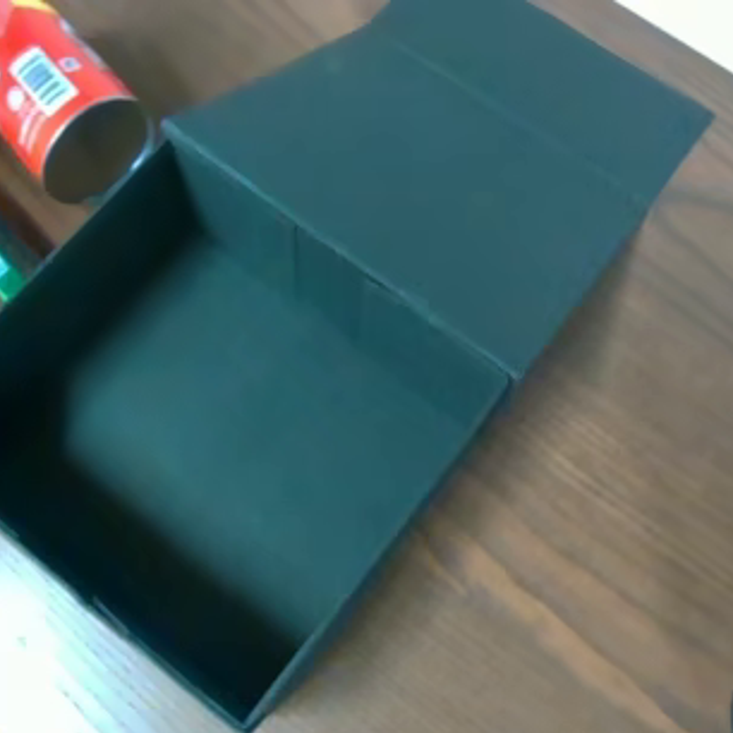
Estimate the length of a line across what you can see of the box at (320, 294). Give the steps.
True span ≈ 20.1 cm
Endpoints: (157, 155), (478, 428)
Span in the image = √((478 - 157)² + (428 - 155)²) = 421 px
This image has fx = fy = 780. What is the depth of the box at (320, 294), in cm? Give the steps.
Depth = focal length × true span / span in the image = 780 × 20.1 / 421 = 37.2 cm
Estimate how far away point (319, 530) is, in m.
0.386
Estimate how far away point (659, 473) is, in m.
0.398
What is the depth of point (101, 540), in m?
0.382
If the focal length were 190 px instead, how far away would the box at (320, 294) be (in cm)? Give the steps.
Depth = focal length × true span / span in the image = 190 × 20.1 / 421 = 9.1 cm
